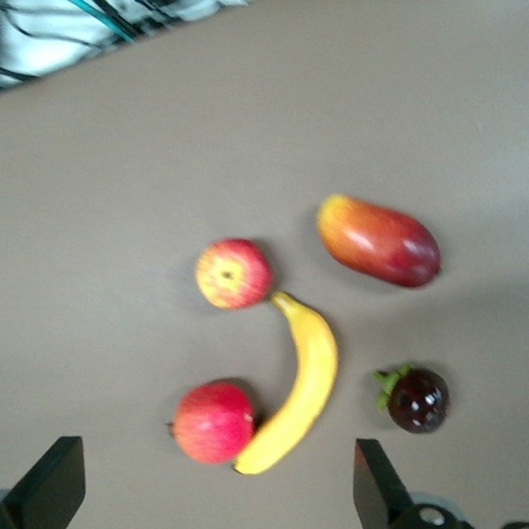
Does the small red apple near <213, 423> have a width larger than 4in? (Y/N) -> N
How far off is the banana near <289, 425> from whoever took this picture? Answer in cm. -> about 44.9cm
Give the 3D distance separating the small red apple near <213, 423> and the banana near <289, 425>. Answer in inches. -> about 3.0in
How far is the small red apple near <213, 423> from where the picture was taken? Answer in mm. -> about 429mm
